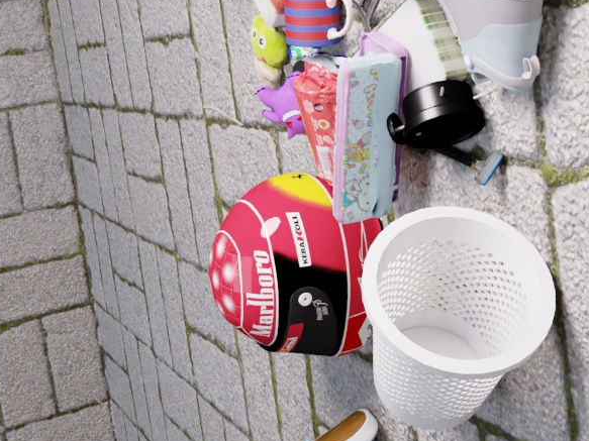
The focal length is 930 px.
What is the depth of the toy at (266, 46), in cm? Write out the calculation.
Edge pixels: (260, 14), (275, 89)
True span ≈ 11.8 cm
Apparent span = √((275 - 260)² + (89 - 14)²) = 76 px
Depth = focal length × true span / apparent span = 930 × 11.8 / 76 = 144.4 cm
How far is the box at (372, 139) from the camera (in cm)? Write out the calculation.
Edge pixels: (375, 32), (362, 221)
True span ≈ 22.1 cm
Apparent span = √((375 - 362)² + (221 - 32)²) = 189 px
Depth = focal length × true span / apparent span = 930 × 22.1 / 189 = 108.7 cm
